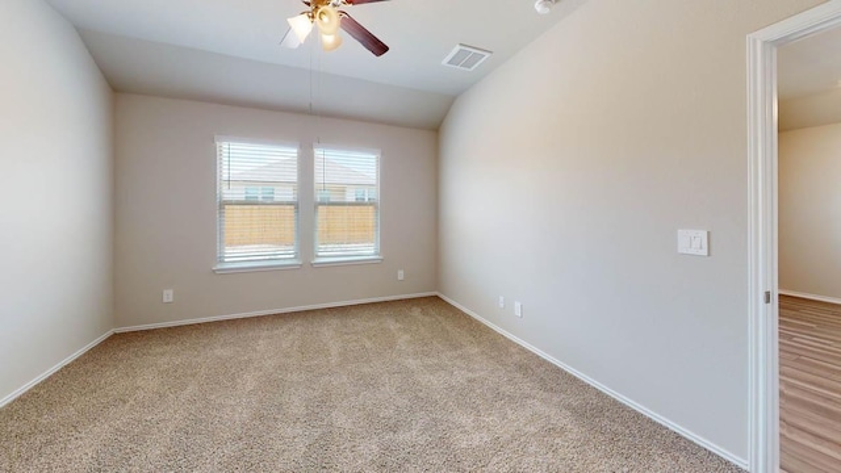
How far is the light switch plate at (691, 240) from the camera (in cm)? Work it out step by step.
Opposite edges: (677, 242), (708, 242)
Actual size ≈ 17.2 cm
Apparent size = 708 − 677 = 31 px
Focal length ≈ 320 px
Distance from the camera = focal length × actual size / apparent size = 320 × 17.2 / 31 = 177.5 cm
